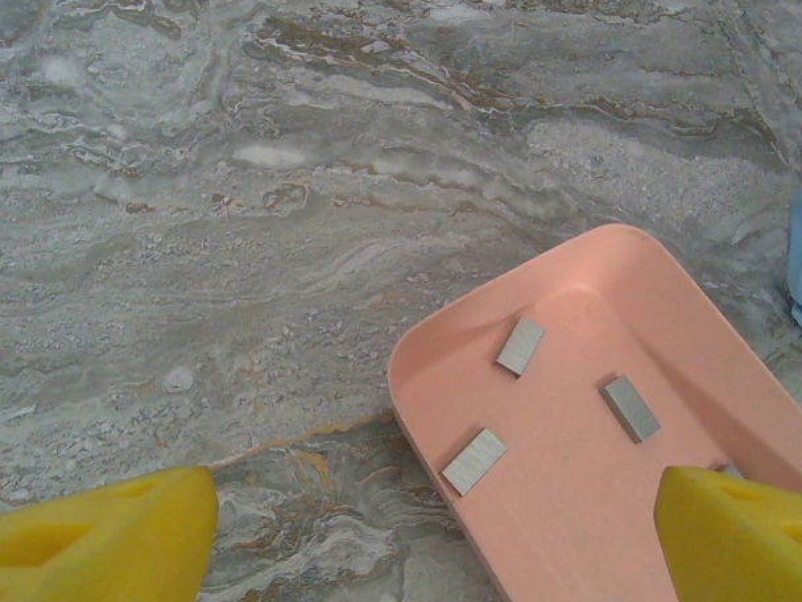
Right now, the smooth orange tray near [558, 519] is 0.13 metres from the gripper tips.
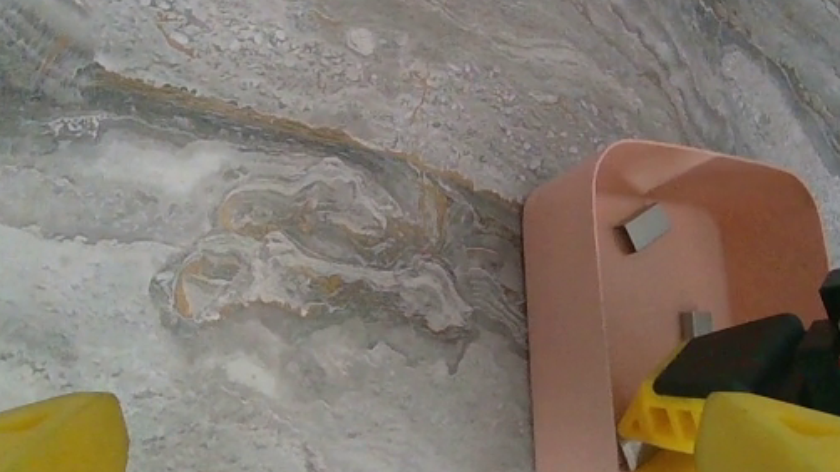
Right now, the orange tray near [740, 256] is 0.25 metres from the gripper tips.
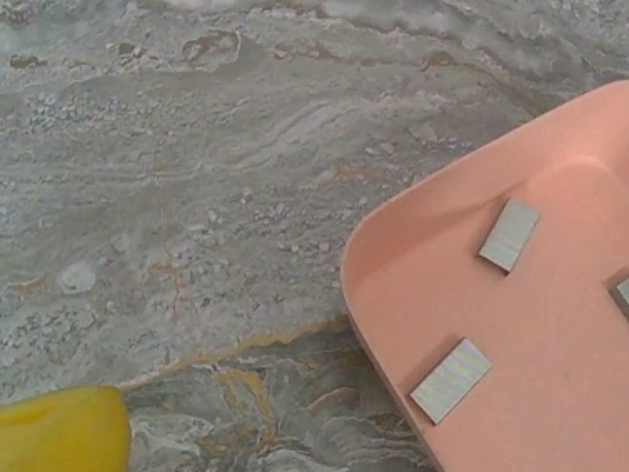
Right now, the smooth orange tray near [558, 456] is 0.13 metres from the gripper tips.
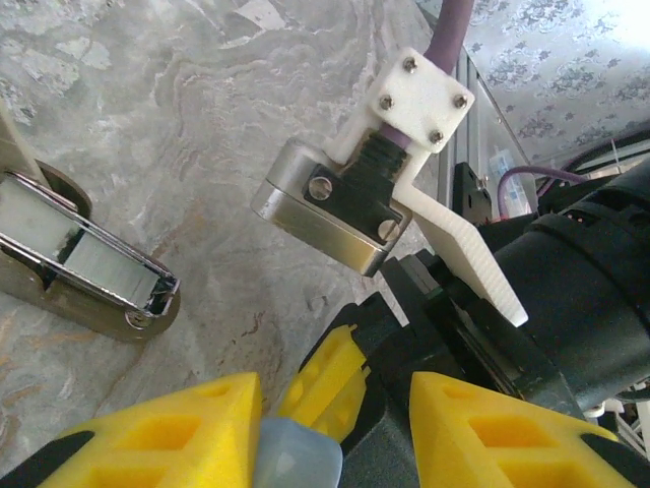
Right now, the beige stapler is 0.08 metres from the gripper tips.
